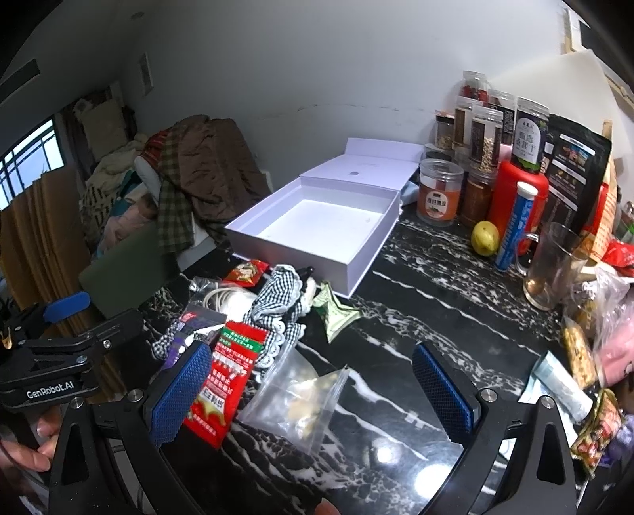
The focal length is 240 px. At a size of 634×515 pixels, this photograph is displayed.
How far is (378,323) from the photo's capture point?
282 millimetres

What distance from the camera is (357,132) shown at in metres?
0.64

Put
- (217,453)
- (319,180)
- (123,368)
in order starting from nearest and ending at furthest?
(217,453)
(123,368)
(319,180)

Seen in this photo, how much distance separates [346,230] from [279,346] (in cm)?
26.0

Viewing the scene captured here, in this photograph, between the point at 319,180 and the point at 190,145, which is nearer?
the point at 319,180

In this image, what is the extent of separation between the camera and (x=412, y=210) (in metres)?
0.47

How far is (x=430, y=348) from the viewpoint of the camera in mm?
96

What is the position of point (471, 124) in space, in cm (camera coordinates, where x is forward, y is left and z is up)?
(30.5, -28.0, 25.9)

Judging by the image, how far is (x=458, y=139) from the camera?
36.8 cm

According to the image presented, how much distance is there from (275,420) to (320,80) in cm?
82.3

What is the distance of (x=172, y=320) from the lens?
1.042ft

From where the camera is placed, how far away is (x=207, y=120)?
0.79m

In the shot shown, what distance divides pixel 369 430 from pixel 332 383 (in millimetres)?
60

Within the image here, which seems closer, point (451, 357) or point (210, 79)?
point (451, 357)

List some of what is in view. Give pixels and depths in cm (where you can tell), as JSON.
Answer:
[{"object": "red bottle", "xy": [515, 198], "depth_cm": 24.4}, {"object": "blue tube", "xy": [515, 225], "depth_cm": 25.7}, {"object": "glass mug", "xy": [551, 265]}, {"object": "yellow fruit", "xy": [484, 237], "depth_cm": 31.5}, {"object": "clear zip bag", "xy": [301, 400]}, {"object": "crumpled green wrapper", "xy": [336, 313], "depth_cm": 28.6}]

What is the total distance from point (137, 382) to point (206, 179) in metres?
0.75

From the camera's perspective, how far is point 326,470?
0.542 feet

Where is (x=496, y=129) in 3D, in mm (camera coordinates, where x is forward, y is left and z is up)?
(267, -305, 235)
